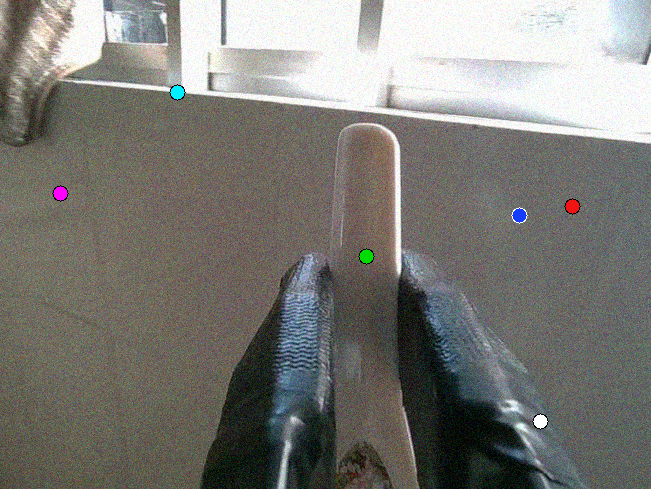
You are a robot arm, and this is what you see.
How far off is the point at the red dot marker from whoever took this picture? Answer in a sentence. Measured from the camera, the point at the red dot marker is 18.7 cm away.
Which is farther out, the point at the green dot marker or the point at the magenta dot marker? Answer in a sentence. In terms of distance to the camera, between the point at the green dot marker and the point at the magenta dot marker the larger belongs to the point at the magenta dot marker.
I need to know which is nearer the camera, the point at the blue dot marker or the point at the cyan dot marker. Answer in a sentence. Of the point at the blue dot marker and the point at the cyan dot marker, the shallower in depth is the point at the blue dot marker.
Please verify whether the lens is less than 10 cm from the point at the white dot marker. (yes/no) yes
